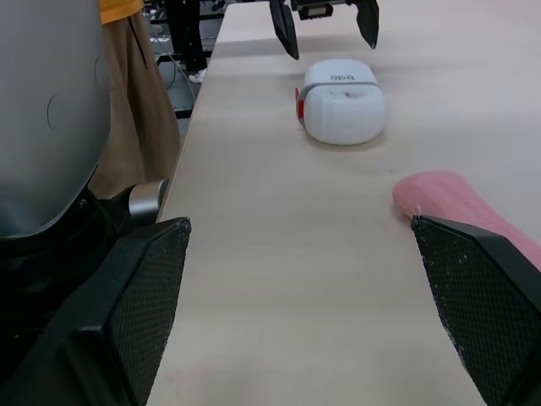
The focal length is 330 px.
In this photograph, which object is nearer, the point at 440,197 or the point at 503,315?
the point at 503,315

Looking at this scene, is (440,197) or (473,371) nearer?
(473,371)

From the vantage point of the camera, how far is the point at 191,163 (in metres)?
0.253

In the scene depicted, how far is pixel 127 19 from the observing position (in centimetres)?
68.5

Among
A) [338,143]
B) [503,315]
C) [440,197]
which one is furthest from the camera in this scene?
[338,143]

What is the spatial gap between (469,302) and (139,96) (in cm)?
83.7

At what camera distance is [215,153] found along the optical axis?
0.259 meters

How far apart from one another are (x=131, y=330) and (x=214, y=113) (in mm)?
287

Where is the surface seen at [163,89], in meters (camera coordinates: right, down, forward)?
(-0.271, -0.291, 0.817)

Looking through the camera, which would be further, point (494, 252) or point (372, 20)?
point (372, 20)

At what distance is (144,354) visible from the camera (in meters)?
0.067

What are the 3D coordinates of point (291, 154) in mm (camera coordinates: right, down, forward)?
(14, -39, 250)

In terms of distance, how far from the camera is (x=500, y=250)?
2.72 inches

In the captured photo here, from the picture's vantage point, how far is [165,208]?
219 millimetres

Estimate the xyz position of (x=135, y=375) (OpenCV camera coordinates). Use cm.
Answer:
(-2.6, 3.3, 6.3)

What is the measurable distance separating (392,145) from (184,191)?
15.8 cm

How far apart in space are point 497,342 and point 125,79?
80.8cm

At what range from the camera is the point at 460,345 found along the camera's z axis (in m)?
0.078

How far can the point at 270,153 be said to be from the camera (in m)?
0.253

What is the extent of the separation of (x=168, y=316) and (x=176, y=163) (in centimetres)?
19.6

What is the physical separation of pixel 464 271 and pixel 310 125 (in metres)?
0.202

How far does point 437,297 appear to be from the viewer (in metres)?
0.089

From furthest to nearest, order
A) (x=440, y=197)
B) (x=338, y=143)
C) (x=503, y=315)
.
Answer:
(x=338, y=143), (x=440, y=197), (x=503, y=315)
